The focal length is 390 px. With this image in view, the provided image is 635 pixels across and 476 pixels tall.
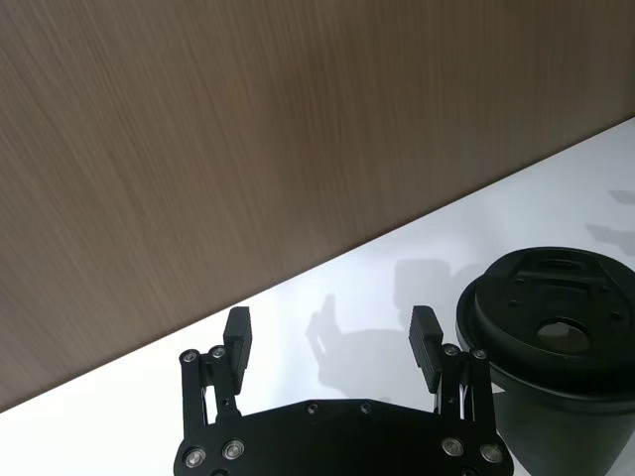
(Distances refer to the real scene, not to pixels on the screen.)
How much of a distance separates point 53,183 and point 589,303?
0.347 metres

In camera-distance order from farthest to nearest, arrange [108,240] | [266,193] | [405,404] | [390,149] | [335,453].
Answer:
[390,149] > [266,193] > [108,240] > [405,404] > [335,453]

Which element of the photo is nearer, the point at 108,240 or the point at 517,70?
the point at 108,240

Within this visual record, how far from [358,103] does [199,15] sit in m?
0.162

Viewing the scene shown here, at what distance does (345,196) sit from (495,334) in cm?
27.4

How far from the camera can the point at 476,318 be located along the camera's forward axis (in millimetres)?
174

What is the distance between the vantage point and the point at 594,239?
363 millimetres

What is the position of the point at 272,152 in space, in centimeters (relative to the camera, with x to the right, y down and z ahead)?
(-4.1, -8.1, 36.2)

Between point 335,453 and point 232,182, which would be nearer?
point 335,453

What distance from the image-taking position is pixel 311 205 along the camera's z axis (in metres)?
0.404

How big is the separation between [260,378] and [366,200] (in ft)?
0.728

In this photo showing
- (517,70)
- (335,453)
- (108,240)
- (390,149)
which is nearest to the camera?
(335,453)

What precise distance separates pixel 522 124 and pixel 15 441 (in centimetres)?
61.6

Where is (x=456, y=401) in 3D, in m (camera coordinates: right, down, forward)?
(0.049, 0.057, 0.137)

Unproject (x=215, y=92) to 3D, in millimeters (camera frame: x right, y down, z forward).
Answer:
(-83, -121, 321)

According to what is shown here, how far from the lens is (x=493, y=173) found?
509mm

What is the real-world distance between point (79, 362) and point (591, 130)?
70.9cm

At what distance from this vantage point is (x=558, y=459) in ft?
0.567

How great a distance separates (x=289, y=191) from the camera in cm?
38.6

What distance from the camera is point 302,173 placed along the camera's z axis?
384 mm

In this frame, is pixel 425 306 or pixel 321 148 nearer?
pixel 425 306

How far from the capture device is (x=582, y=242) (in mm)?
363

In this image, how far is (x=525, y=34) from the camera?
1.449 ft
